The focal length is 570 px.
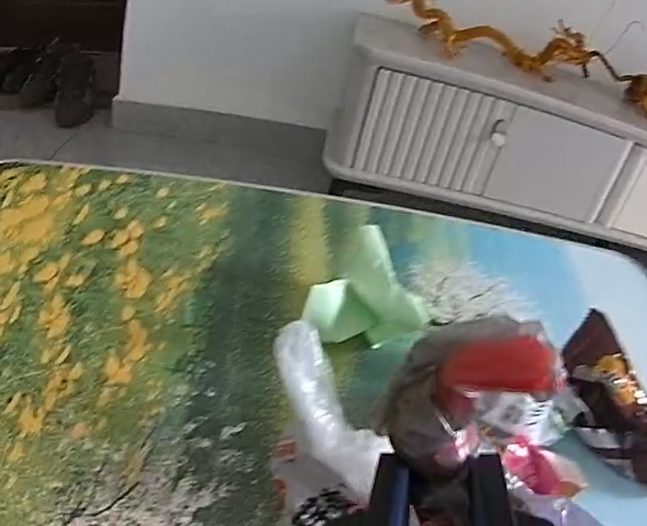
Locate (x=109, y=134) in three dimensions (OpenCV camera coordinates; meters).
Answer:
(-0.592, -0.352, 1.453)

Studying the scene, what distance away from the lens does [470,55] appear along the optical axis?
3.765 feet

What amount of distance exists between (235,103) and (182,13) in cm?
27.8

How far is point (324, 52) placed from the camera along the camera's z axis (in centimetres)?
132.1

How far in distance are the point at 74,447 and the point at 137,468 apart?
3.3cm

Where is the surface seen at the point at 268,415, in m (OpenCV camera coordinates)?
(-0.028, 0.073, 0.271)

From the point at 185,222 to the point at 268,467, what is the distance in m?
0.20

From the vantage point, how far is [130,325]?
303 mm

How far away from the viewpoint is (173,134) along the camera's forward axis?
1474 mm

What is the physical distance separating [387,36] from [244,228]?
2.867 feet

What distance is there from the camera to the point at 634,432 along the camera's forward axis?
26.0 centimetres

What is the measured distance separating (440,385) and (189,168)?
1337 mm

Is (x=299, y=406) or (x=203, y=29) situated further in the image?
(x=203, y=29)

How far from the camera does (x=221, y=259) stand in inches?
14.19

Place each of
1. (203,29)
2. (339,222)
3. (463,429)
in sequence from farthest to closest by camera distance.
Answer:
(203,29), (339,222), (463,429)

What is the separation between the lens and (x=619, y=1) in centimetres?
114.8

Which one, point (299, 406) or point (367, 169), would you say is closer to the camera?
point (299, 406)

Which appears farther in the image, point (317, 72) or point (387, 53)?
point (317, 72)

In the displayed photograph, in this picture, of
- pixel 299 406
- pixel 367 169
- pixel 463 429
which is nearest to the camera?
pixel 463 429

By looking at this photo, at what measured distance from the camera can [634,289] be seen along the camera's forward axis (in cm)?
41.7

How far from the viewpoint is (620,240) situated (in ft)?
4.09

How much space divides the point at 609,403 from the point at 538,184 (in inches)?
39.15

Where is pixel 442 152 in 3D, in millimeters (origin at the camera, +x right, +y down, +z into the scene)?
(242, -232, 1149)
